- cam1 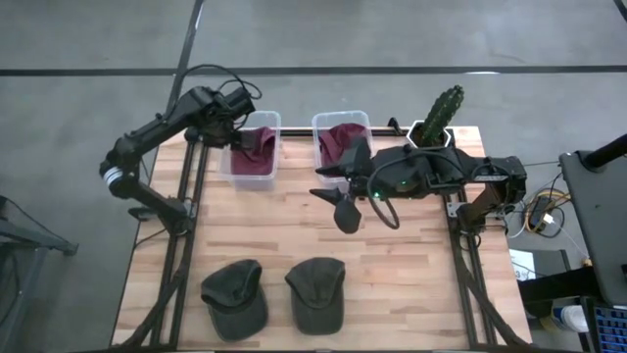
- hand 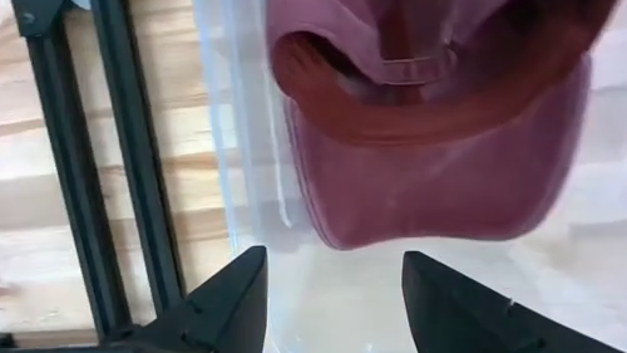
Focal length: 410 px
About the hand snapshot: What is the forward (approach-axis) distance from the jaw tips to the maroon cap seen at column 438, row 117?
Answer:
16.2 cm
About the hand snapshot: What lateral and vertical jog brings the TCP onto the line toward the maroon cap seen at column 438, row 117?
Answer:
right by 7.5 cm and up by 1.4 cm
